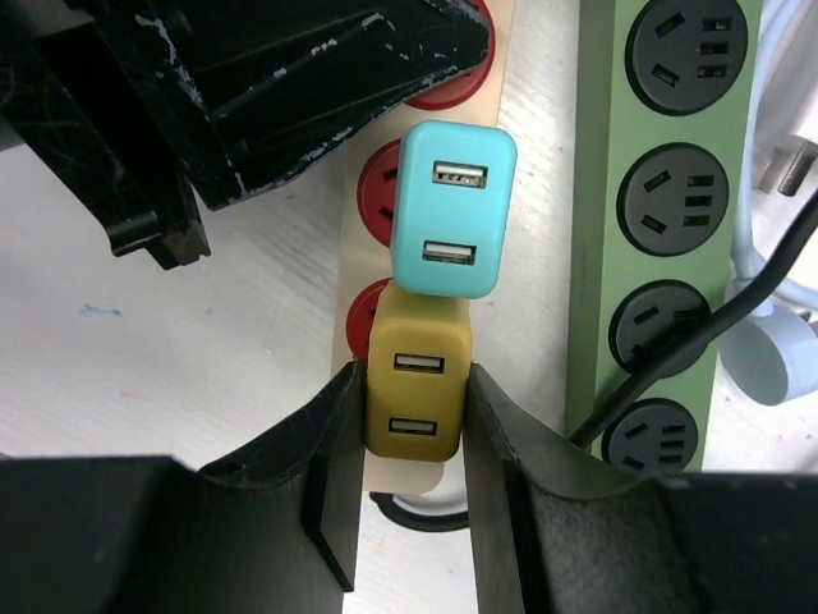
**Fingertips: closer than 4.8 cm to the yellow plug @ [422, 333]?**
Yep

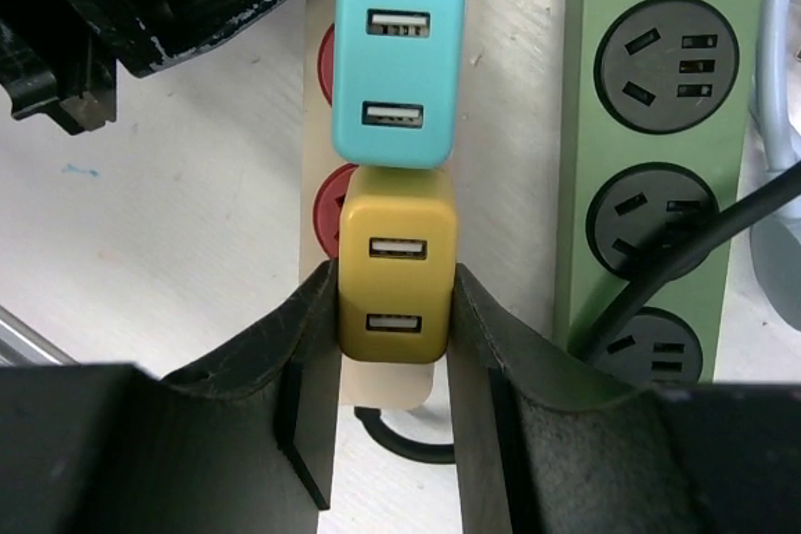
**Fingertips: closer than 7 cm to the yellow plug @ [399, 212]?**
Yep

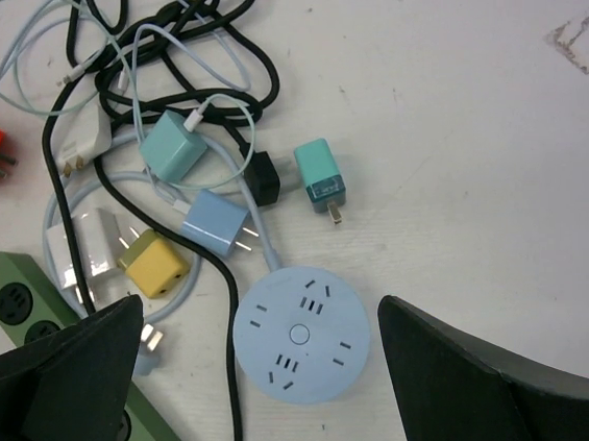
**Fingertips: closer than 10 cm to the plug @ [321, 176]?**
Nope

